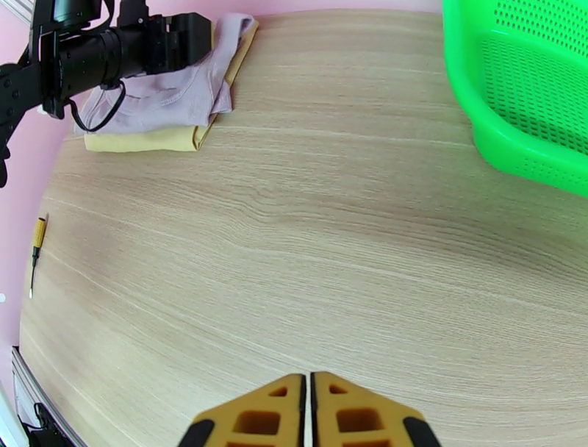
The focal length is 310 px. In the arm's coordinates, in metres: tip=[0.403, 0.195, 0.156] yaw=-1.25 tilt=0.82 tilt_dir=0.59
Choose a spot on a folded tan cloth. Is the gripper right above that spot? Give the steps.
Folded tan cloth: at (140, 138)
Going straight down, the gripper lands at: (363, 350)
Error right in the picture ≈ -0.247 m
Error up in the picture ≈ 0.231 m
Picture right, in the arm's axes = (cos(yaw), sin(yaw)) = (cos(-1.25), sin(-1.25)) = (0.315, -0.949)
Picture up, in the arm's axes = (-sin(yaw), cos(yaw)) = (0.949, 0.315)
Move = error right * picture right + error up * picture up = -0.247 * (0.315, -0.949) + 0.231 * (0.949, 0.315) = (0.141, 0.307) m
Goal = tip + move = (0.403, 0.195) + (0.141, 0.307) = (0.544, 0.502) m
Length of the move = sqrt(0.141^2 + 0.307^2) = 0.338 m
Lined up (within 0.02 m)? 0.338 >= 0.02, so no
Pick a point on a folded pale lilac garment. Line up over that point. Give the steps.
Folded pale lilac garment: at (179, 88)
Going straight down, the gripper lands at: (363, 350)
Error right in the picture ≈ -0.175 m
Error up in the picture ≈ 0.265 m
Picture right, in the arm's axes = (cos(yaw), sin(yaw)) = (cos(-1.25), sin(-1.25)) = (0.315, -0.949)
Picture up, in the arm's axes = (-sin(yaw), cos(yaw)) = (0.949, 0.315)
Move = error right * picture right + error up * picture up = -0.175 * (0.315, -0.949) + 0.265 * (0.949, 0.315) = (0.196, 0.250) m
Goal = tip + move = (0.403, 0.195) + (0.196, 0.250) = (0.599, 0.445) m
Length of the move = sqrt(0.196^2 + 0.250^2) = 0.318 m
Lined up before moving (within 0.02 m)? 0.318 >= 0.02, so no
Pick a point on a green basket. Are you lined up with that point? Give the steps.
Green basket: at (514, 110)
Going straight down, the gripper lands at: (363, 350)
Error right in the picture ≈ 0.170 m
Error up in the picture ≈ 0.197 m
Picture right, in the arm's axes = (cos(yaw), sin(yaw)) = (cos(-1.25), sin(-1.25)) = (0.315, -0.949)
Picture up, in the arm's axes = (-sin(yaw), cos(yaw)) = (0.949, 0.315)
Move = error right * picture right + error up * picture up = 0.170 * (0.315, -0.949) + 0.197 * (0.949, 0.315) = (0.241, -0.099) m
Goal = tip + move = (0.403, 0.195) + (0.241, -0.099) = (0.644, 0.096) m
Length of the move = sqrt(0.241^2 + (-0.099)^2) = 0.261 m
Lined up (within 0.02 m)? 0.261 >= 0.02, so no
